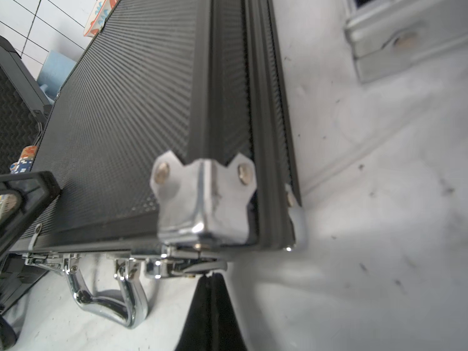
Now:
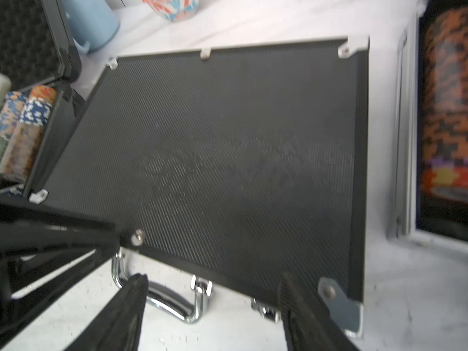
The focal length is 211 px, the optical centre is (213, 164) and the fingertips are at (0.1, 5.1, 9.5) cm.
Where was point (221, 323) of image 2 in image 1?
[170, 318]
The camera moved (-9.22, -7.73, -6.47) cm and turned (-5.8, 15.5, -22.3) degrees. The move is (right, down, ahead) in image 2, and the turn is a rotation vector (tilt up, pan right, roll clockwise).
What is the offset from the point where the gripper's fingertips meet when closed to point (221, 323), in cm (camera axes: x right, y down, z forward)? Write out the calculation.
Match in image 1: (170, 318)
Lens distortion: small
Corrected for the turn = (170, 318) rotated by (5.8, -15.5, 22.3) degrees = (54, 265)
Disparity in x = 54 − 221 = -167 px
Pixels from centre = 54 − 213 = -159 px
Depth = (focal length × move right − pixels from centre × move ahead) / disparity = (211 × (-9.22) − (-159) × (-6.47)) / (-167) = (-1945.42 − 1028.73) / (-167) = -2974.15 / (-167) = 17.8 cm
Right of the camera ≈ 0.7 cm
Down from the camera ≈ 12.5 cm
From the fingertips = (right, down, depth) − fingertips = (0.7, 12.5, 17.8) − (0.1, 5.1, 9.5) = (0.6, 7.4, 8.3) cm
Between the fingers? no
